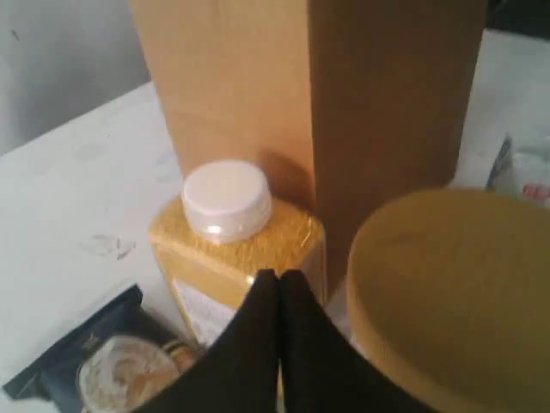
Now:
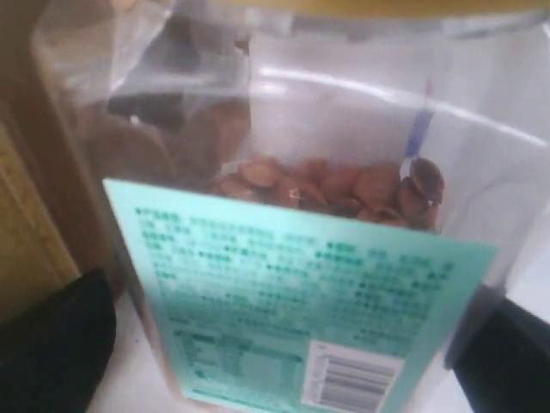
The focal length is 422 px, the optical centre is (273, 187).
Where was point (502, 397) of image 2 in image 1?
on the gripper
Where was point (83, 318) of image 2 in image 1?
on the gripper
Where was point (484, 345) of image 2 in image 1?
on the gripper
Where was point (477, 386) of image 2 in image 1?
on the gripper
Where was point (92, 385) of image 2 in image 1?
on the gripper
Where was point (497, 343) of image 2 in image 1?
on the gripper
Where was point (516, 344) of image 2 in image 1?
on the gripper
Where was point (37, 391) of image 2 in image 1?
on the gripper
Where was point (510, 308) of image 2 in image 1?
on the gripper
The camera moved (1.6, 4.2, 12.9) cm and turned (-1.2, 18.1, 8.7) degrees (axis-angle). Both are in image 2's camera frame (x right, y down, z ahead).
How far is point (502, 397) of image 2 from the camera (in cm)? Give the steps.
Match in image 1: it moves with the camera, so can't triangulate
Depth by eye ≈ 9.1 cm
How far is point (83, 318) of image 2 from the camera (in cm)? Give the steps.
Match in image 1: it moves with the camera, so can't triangulate
Depth by eye ≈ 9.9 cm
